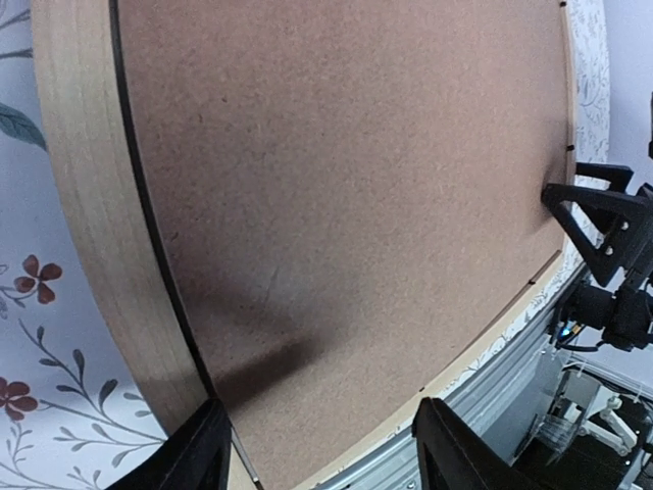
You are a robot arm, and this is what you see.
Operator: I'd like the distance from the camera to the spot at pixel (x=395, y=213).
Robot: 13.0 centimetres
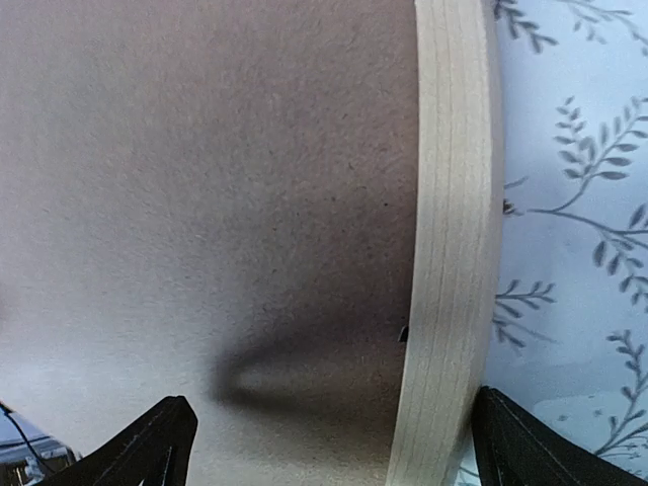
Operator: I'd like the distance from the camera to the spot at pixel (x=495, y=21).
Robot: 8.2 centimetres
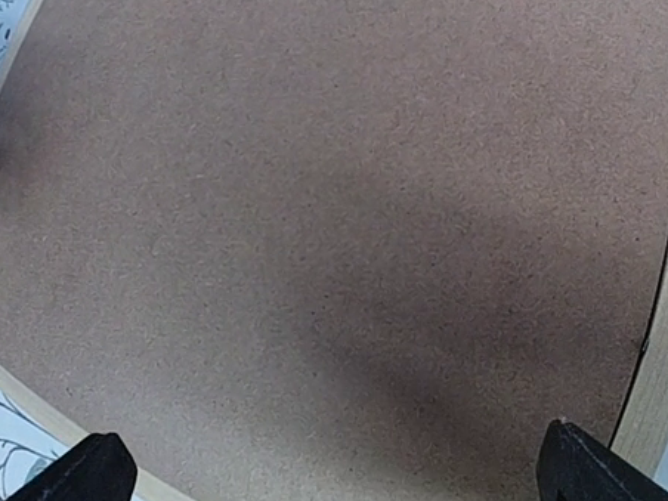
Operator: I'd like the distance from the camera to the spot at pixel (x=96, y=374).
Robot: 18.2 centimetres
